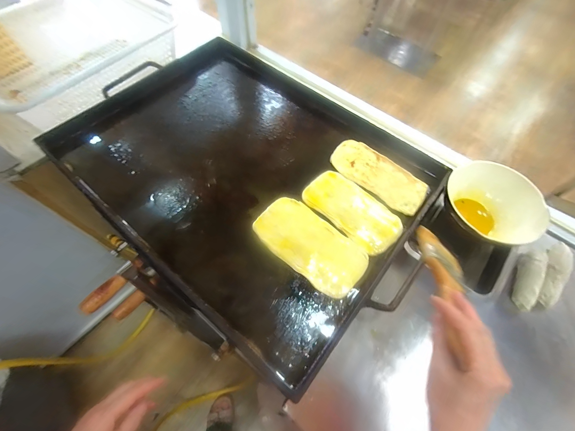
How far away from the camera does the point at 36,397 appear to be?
0.870 meters

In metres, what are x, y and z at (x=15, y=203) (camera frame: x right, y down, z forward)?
(-0.629, -0.028, 0.612)

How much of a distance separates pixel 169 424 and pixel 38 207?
2.973 feet

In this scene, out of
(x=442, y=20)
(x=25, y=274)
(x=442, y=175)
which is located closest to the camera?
(x=442, y=175)

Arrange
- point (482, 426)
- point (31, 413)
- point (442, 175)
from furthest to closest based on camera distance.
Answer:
point (31, 413)
point (442, 175)
point (482, 426)

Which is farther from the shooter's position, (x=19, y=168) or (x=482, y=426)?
(x=19, y=168)

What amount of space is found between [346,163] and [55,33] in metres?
0.854

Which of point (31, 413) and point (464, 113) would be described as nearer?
point (31, 413)

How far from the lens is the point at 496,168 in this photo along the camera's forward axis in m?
0.540

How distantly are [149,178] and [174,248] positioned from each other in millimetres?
175

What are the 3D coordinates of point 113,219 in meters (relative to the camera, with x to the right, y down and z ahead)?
(-0.300, 0.007, 0.458)

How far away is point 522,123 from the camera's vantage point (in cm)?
197.3

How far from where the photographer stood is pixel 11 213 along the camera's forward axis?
0.622 m

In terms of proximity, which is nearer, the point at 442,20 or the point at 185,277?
the point at 185,277

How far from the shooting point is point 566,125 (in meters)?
1.882

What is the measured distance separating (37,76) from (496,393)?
1.141 meters

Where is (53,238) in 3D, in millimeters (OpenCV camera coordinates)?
(-667, 65, 753)

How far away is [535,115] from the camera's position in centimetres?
203.5

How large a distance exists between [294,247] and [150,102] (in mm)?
518

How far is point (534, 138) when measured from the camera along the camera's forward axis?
1.833 meters

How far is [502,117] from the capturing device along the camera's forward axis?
6.748 feet

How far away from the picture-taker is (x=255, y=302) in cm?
41.7

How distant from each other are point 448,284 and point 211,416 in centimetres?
108.9
